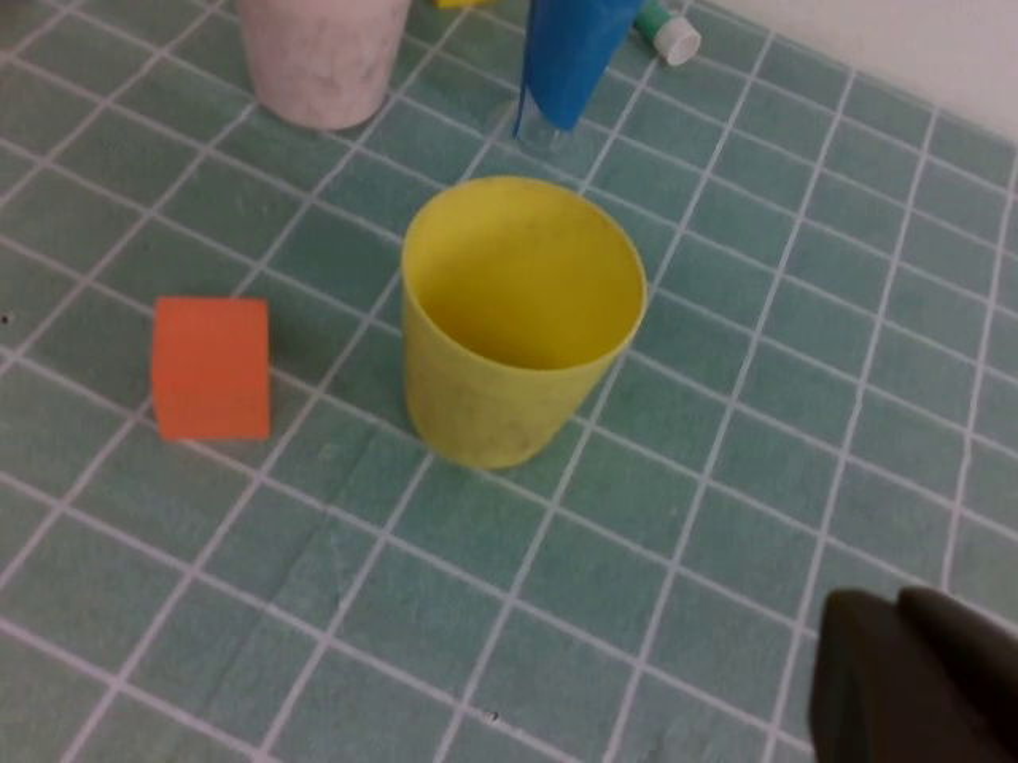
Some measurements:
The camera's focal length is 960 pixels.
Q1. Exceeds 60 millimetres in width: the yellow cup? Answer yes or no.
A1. Yes

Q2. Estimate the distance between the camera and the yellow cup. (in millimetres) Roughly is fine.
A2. Around 366 millimetres

